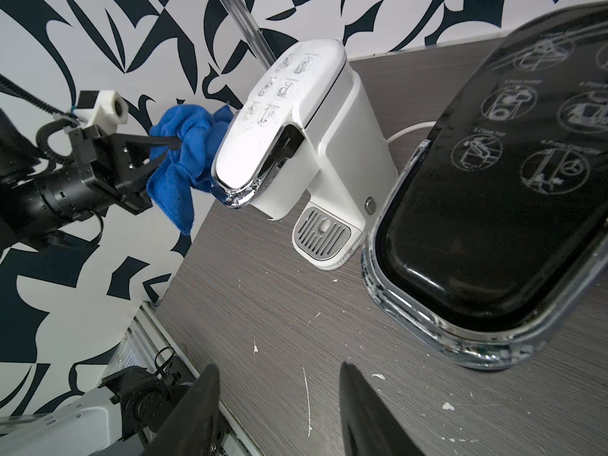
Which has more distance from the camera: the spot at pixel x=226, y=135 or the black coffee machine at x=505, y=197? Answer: The spot at pixel x=226, y=135.
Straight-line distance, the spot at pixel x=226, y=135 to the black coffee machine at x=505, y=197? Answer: 26.5 centimetres.
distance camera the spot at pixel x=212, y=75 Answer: 64.7 centimetres.
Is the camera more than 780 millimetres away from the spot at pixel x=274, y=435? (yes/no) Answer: No.
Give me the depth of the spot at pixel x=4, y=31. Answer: 37.5 centimetres.
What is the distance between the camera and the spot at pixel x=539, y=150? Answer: 13.1 centimetres.
